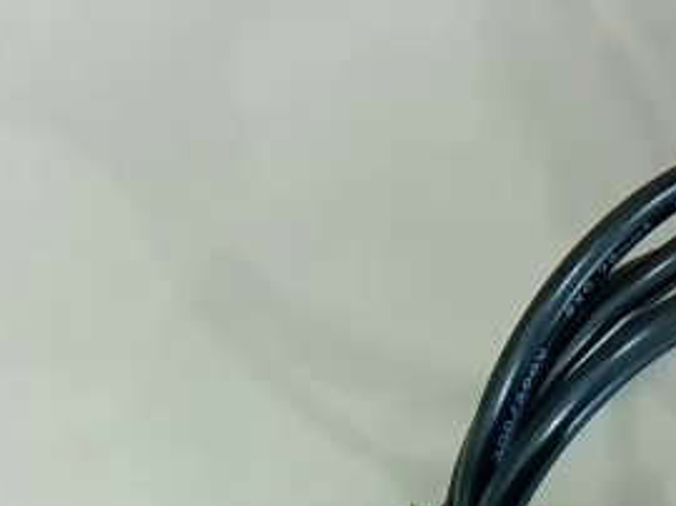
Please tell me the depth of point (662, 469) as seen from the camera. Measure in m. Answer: About 0.221 m from the camera.
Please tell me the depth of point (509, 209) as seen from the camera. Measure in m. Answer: About 0.207 m from the camera.
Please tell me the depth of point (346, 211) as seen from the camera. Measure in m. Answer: About 0.211 m from the camera.
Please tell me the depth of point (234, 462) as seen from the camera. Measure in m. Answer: About 0.230 m from the camera.
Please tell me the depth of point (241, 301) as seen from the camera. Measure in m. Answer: About 0.219 m from the camera.
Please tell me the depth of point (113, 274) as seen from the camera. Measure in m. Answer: About 0.219 m from the camera.
